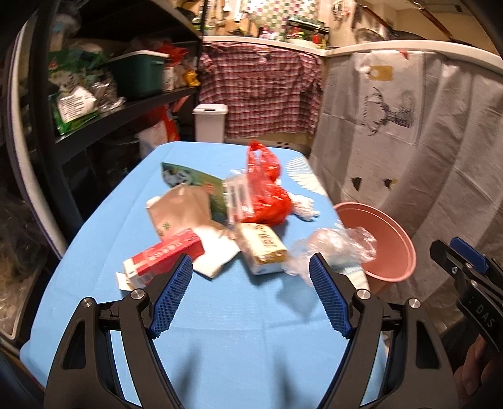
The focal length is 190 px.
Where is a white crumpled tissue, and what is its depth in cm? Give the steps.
Pixel: (303, 206)
Opposite edges: (298, 217), (305, 196)
Size in pixels = sqrt((305 - 298)^2 + (217 - 196)^2) = 22 px
Real size ≈ 4.1 cm
Distance from the camera = focal length * real size / size in pixels = 190 * 4.1 / 22 = 35.4 cm
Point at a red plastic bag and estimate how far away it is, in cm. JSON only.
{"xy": [267, 195], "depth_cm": 27.2}
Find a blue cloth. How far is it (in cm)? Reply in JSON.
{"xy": [239, 333], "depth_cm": 17.3}
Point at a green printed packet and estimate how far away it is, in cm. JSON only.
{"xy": [192, 179], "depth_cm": 27.7}
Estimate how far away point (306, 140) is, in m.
1.375
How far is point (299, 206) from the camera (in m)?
0.341
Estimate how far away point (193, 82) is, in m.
1.014
